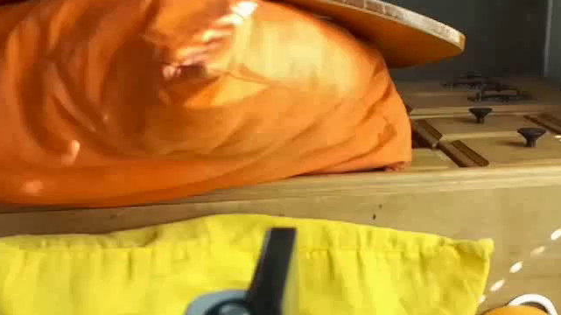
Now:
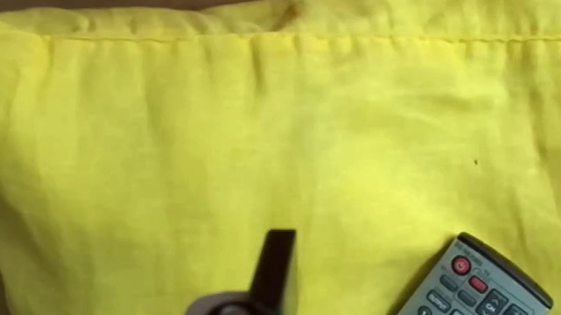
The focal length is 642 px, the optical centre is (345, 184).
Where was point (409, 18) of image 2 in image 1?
[219, 239]
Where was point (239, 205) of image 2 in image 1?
out of view
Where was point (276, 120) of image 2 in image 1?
[139, 292]
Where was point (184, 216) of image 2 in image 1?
out of view
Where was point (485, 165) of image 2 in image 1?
out of view
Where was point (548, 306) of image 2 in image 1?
out of view
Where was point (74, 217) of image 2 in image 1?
out of view
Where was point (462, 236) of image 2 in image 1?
out of view
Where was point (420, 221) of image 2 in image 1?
out of view
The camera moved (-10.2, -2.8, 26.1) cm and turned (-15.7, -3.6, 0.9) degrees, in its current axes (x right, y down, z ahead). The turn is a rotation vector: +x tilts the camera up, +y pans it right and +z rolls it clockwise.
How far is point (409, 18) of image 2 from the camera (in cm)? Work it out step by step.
In image 1: (219, 239)
Lens distortion: small
Corrected for the turn = (219, 239) rotated by (15.7, 3.6, -0.9) degrees = (259, 63)
Disparity in x = 259 − 409 = -150 px
Pixels from centre = 259 − 345 = -86 px
Depth = (focal length × move right − pixels from centre × move ahead) ÷ disparity = (642 × (-10.2) − (-86) × 26.1) ÷ (-150) = (-6548.4 − (-2244.6)) ÷ (-150) = -4303.8 ÷ (-150) = 28.7 cm
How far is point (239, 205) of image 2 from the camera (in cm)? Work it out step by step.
In image 1: out of view, so can't triangulate
Depth by eye ≈ 26.0 cm
